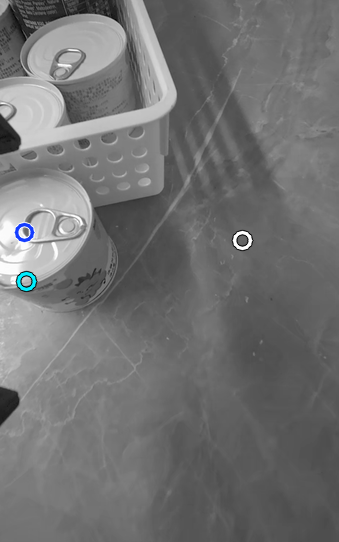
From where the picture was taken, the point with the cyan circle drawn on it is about 121mm away.
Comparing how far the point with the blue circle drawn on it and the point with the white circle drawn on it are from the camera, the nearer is the point with the blue circle drawn on it.
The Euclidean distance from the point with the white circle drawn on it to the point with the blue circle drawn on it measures 141mm.
